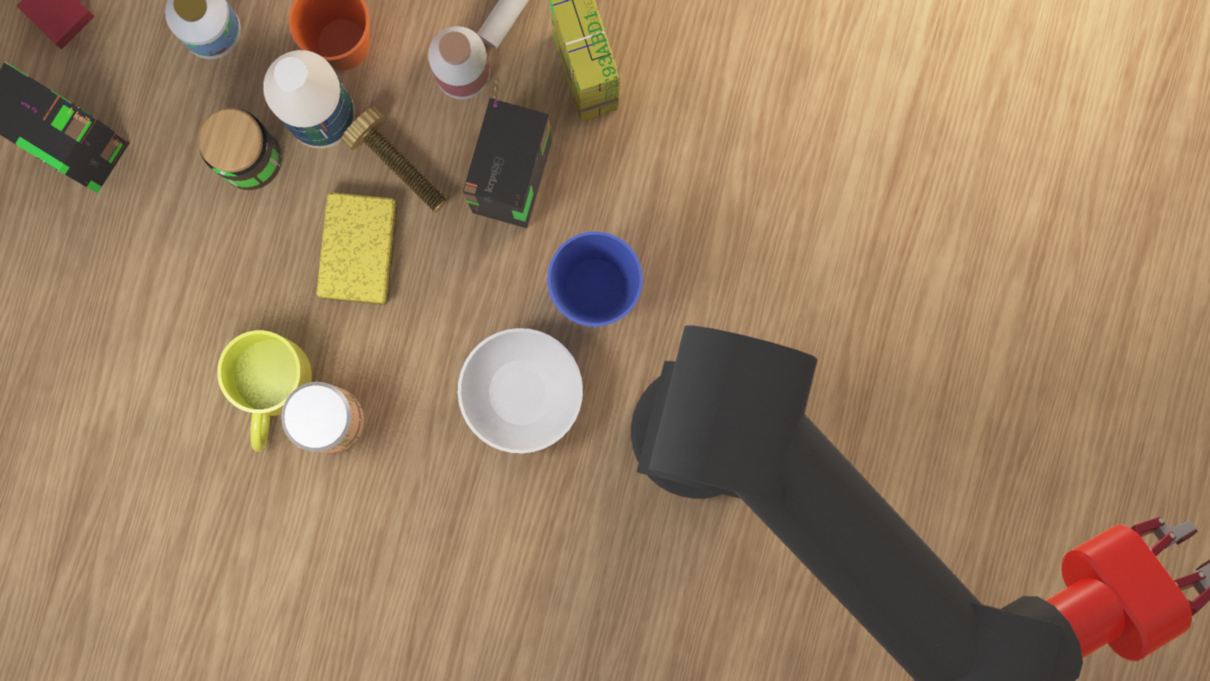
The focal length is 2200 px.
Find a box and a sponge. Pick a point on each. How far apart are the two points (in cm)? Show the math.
Box: pixel (57, 130), depth ≈ 204.7 cm
Sponge: pixel (357, 248), depth ≈ 217.5 cm
Difference in the image plane ≈ 28.4 cm
Depth difference = 217.5 - 204.7 = 12.8 cm
Total distance = √(difference in the image plane² + depth difference²) = √(28.4² + 12.8²) = 31.2 cm
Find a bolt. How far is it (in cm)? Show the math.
Pixel: (391, 156)
Opposite edges: (355, 120), (441, 207)
Size in the image = √((441 - 355)² + (207 - 120)²) = 122 px
Physical size ≈ 11.9 cm
Distance from the camera = focal length × physical size / size in the image = 2200 × 11.9 / 122 = 214.6 cm
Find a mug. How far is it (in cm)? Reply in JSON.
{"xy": [262, 377], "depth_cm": 219.3}
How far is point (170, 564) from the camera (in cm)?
218.5
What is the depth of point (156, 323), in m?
2.20
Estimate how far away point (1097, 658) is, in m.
2.18
